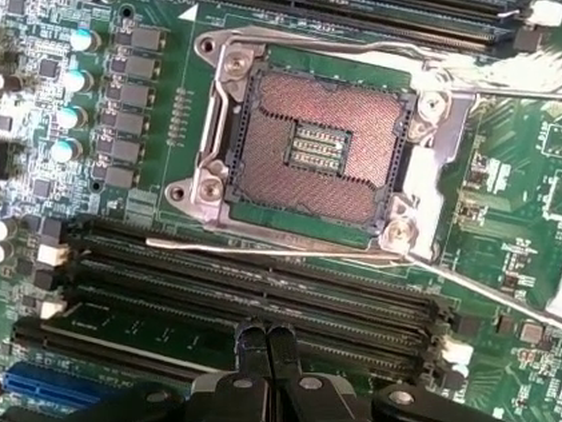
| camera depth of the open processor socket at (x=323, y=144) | 0.192 m |
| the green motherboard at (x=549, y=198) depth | 0.196 m |
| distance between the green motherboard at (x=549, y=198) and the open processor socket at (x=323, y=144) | 0.082 m |
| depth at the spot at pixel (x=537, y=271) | 0.199 m |
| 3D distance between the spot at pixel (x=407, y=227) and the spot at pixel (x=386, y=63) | 0.059 m |
